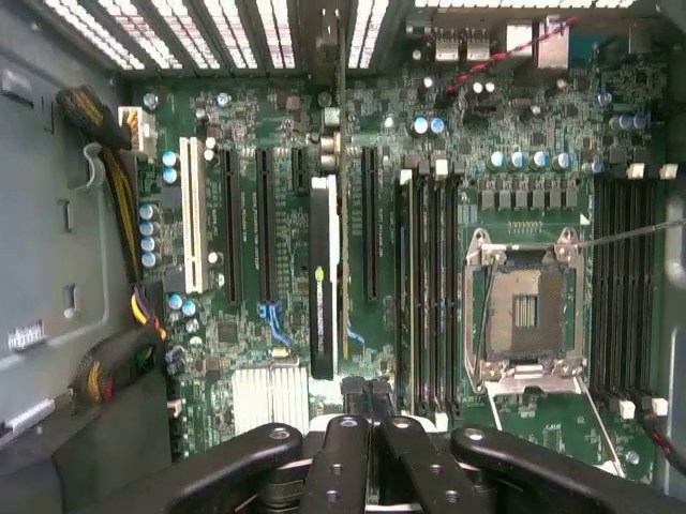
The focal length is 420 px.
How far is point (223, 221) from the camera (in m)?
0.246
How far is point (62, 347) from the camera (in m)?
0.183
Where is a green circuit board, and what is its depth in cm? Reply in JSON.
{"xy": [274, 115], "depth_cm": 24.6}
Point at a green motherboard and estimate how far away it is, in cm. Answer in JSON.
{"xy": [506, 117], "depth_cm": 25.3}
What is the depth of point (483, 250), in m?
0.254
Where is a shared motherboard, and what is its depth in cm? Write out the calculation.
Location: (461, 200)
Edge pixels: (143, 248), (658, 259)
Size in pixels = √((658 − 143)² + (259 − 248)²) = 515 px
Actual size ≈ 31.4 cm
Depth = focal length × actual size / size in pixels = 420 × 31.4 / 515 = 25.6 cm
